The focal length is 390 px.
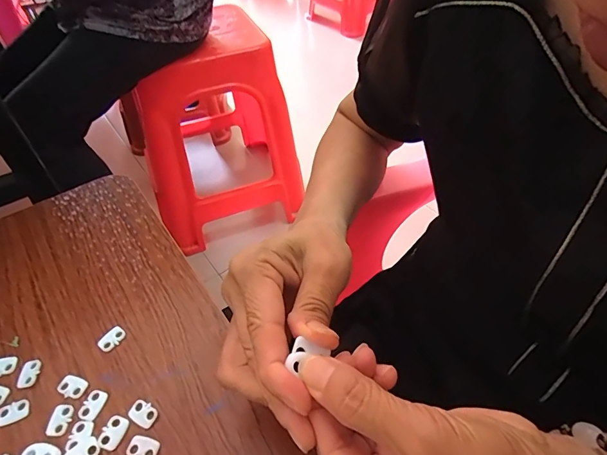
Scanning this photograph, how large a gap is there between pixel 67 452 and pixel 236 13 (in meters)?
0.905

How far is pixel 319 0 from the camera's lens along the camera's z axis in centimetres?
193.3

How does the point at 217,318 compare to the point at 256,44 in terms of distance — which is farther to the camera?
the point at 256,44

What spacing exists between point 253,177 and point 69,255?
3.450 ft

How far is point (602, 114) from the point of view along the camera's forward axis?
0.626 feet

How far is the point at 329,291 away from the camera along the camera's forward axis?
214mm

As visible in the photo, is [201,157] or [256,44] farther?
[201,157]

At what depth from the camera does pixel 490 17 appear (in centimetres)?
20.6

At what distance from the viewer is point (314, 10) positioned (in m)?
1.989

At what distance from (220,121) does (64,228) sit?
87.2cm

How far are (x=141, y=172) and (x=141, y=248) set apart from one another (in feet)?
3.792

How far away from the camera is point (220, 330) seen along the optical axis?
0.960 ft

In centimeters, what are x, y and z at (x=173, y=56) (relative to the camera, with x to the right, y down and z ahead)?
(-24.3, -31.9, 72.5)

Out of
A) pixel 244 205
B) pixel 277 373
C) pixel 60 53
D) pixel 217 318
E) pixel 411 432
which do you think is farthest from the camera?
pixel 244 205

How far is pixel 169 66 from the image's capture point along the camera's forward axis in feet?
2.422

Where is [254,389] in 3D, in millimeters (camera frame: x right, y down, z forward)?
(-26, 86, 205)

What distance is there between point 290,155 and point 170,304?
2.301 ft

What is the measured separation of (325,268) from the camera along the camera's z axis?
0.218 metres

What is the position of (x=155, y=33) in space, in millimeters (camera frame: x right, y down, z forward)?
(-251, -329, 659)

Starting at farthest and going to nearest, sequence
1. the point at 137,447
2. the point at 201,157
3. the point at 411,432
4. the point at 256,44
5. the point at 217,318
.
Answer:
the point at 201,157, the point at 256,44, the point at 217,318, the point at 137,447, the point at 411,432

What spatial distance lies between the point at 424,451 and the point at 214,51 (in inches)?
31.80

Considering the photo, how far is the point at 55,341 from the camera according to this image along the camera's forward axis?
0.292 metres

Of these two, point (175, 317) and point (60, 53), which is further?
point (60, 53)
